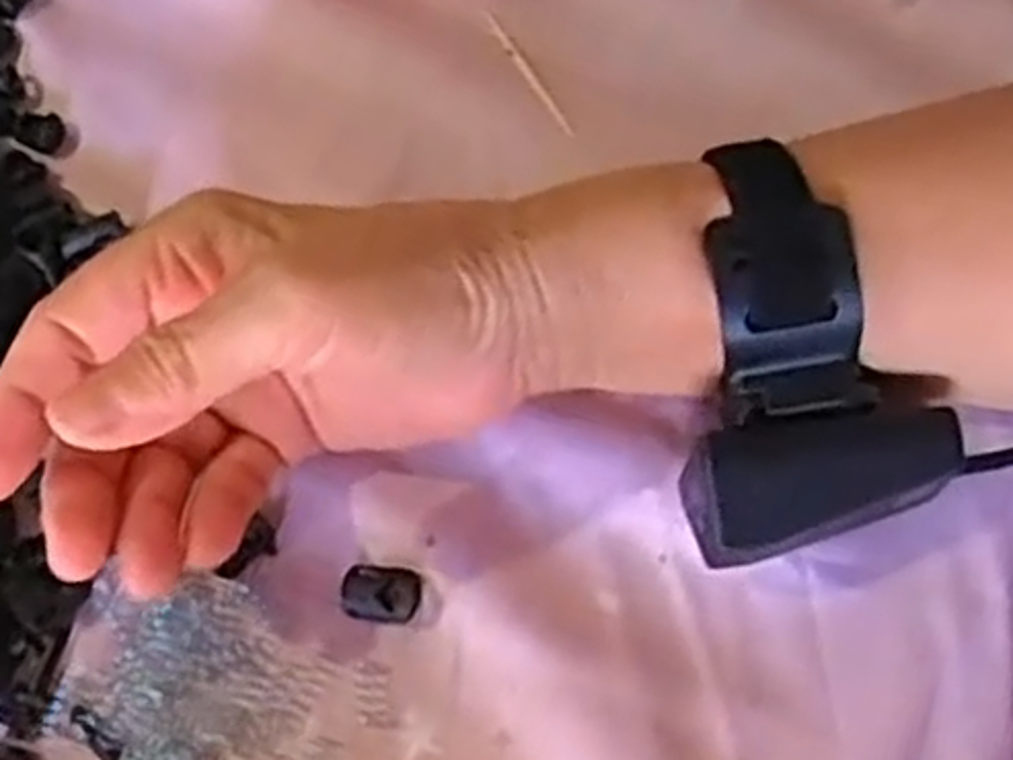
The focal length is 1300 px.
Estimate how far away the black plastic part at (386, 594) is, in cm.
35.2
